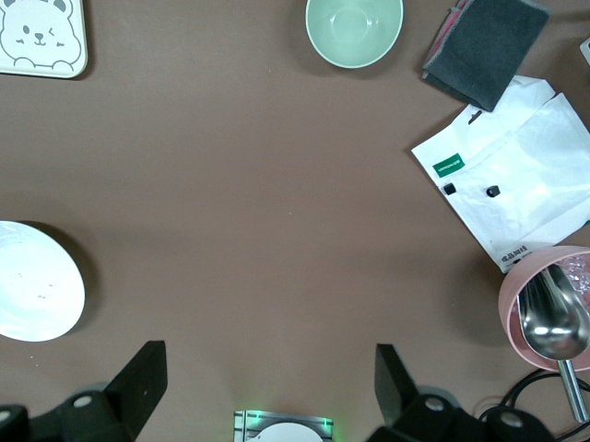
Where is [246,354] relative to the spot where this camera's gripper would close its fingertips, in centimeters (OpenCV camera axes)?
(-8.3, 18.5, 49.2)

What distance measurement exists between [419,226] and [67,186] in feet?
1.873

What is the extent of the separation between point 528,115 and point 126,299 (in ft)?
2.330

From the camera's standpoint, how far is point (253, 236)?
1.920 feet

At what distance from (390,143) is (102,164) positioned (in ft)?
1.468

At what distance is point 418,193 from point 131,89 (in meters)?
0.460

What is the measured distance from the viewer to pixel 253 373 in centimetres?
66.7

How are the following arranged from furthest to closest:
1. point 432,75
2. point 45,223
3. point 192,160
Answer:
point 45,223 > point 192,160 > point 432,75

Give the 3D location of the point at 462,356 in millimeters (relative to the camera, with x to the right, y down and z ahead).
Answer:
(297, 243, 639)

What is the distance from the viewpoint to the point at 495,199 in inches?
21.43

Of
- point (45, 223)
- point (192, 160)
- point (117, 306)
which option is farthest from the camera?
point (117, 306)

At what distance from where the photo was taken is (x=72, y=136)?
54.8cm

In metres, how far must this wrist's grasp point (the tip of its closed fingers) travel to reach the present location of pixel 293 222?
0.416

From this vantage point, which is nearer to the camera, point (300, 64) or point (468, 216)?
point (300, 64)

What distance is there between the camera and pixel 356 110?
52.0 cm

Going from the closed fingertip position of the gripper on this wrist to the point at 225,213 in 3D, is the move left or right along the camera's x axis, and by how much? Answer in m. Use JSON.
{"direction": "left", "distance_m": 0.105}

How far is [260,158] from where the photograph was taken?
54.7 cm

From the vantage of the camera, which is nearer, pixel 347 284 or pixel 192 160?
pixel 192 160

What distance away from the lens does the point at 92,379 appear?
0.687 meters

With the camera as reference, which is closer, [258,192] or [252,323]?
[258,192]

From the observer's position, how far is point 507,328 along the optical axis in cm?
51.1

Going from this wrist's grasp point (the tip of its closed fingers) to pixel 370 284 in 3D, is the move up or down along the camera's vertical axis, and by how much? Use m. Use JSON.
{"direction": "down", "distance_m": 0.046}

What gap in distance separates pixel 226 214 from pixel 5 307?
17.02 inches

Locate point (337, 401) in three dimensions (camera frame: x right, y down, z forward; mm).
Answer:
(77, 344, 679)

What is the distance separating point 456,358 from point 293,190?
426mm

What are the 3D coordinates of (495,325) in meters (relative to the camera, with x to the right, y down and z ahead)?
(0.346, 0.180, 0.618)

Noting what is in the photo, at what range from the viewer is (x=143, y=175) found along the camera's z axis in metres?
0.562
